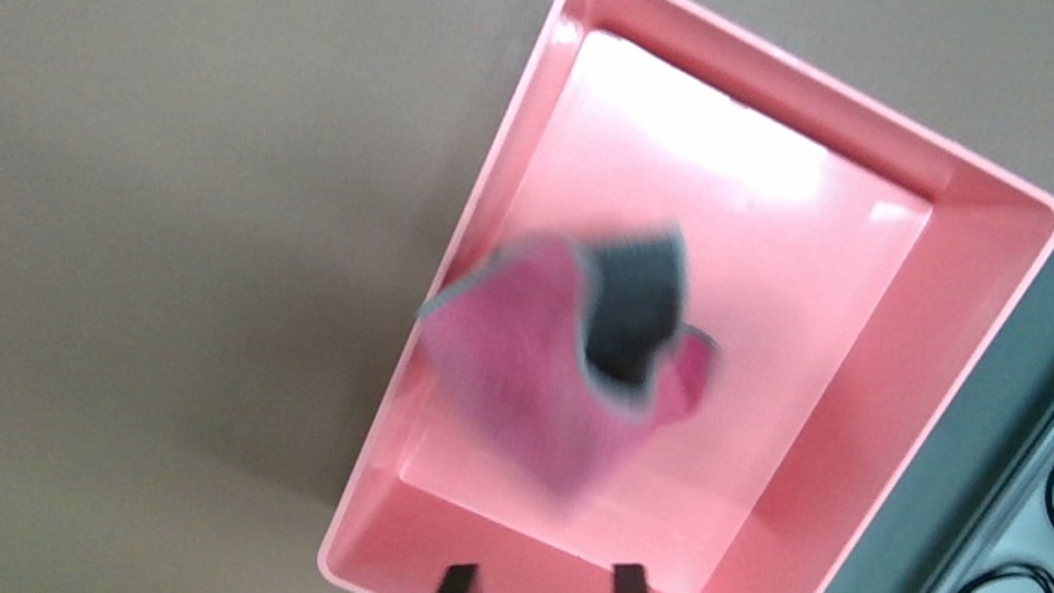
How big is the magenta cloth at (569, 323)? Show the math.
True size ≈ 11.3 cm
Opposite edges: (514, 247), (650, 435)
Apparent size = √((650 − 514)² + (435 − 247)²) = 232 px
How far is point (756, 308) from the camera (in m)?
0.415
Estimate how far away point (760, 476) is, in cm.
44.5
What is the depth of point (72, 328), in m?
0.424
